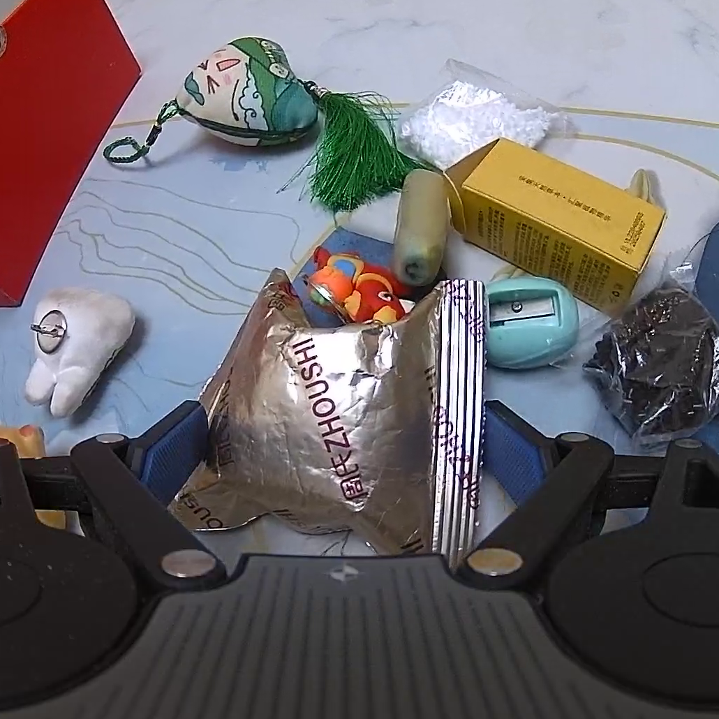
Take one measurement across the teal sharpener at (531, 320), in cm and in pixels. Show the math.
Physical size ≈ 3.0 cm
Endpoints: (531, 276), (532, 368)
Size in pixels = √((532 - 531)² + (368 - 276)²) = 92 px
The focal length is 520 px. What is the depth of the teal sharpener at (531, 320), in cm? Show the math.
Depth = focal length · physical size / size in pixels = 520 · 3.0 / 92 = 17.0 cm
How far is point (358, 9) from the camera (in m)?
0.328
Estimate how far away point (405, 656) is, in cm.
4.2
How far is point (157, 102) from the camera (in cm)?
31.6
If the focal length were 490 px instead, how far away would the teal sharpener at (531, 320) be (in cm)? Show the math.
Depth = focal length · physical size / size in pixels = 490 · 3.0 / 92 = 16.0 cm
